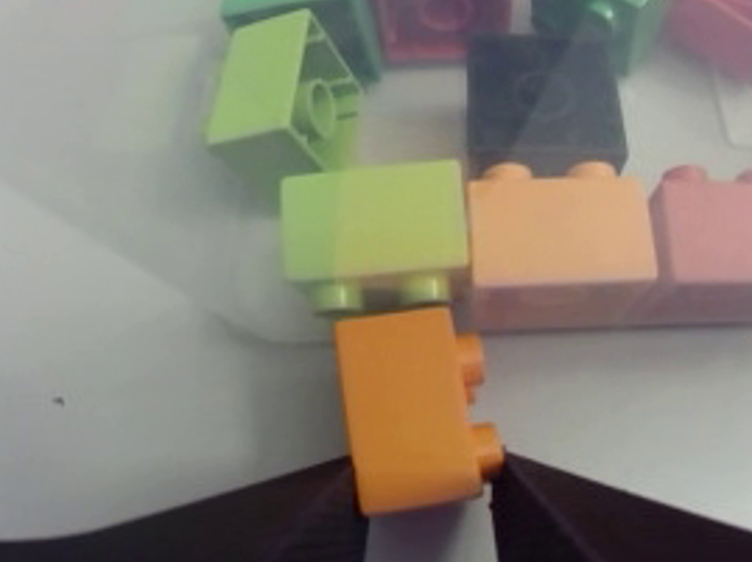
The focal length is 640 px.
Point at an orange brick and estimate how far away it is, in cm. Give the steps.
Position in the image: (417, 401)
Endpoints: (401, 310), (433, 503)
Size in the image = √((433 - 401)² + (503 - 310)²) = 196 px
Actual size ≈ 3.1 cm
Distance = focal length · actual size / size in the image = 640 · 3.1 / 196 = 10.1 cm
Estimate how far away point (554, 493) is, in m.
0.076
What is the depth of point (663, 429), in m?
0.126
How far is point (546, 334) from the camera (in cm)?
13.3
